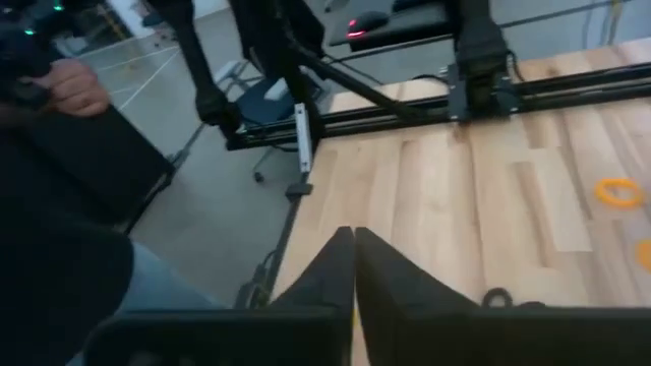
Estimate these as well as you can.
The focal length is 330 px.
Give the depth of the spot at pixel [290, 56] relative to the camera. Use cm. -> 66.1
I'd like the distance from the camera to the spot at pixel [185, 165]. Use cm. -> 271.5
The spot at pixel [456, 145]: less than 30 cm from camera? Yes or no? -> No.
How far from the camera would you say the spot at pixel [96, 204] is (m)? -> 2.199
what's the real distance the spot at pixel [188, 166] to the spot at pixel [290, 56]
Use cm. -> 227.2
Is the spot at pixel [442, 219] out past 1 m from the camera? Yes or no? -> No.
